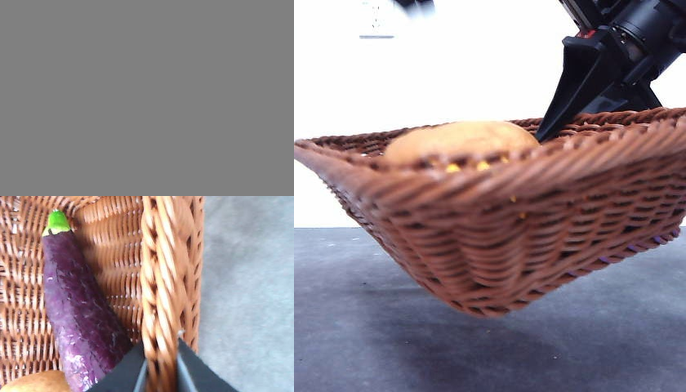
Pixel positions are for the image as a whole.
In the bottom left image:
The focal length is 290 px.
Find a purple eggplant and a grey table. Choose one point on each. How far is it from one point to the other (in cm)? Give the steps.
Purple eggplant: at (79, 315), depth ≈ 19.5 cm
Grey table: at (276, 263), depth ≈ 24.8 cm
Gap across the image ≈ 15.7 cm
Depth gap = 24.8 − 19.5 = 5.3 cm
Total distance = √(gap across the image² + depth gap²) = √(15.7² + 5.3²) = 16.6 cm
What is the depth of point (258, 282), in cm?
25.3
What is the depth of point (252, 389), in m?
0.244
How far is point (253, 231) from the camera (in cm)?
26.2
